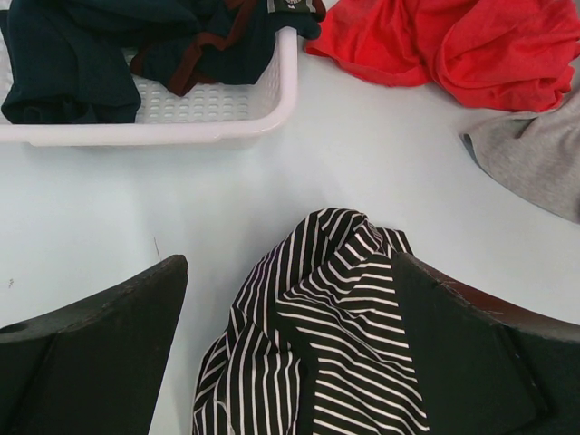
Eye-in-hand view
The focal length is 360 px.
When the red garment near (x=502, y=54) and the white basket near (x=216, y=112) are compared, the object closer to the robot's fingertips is the white basket.
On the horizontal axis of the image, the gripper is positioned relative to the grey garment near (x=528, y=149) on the left.
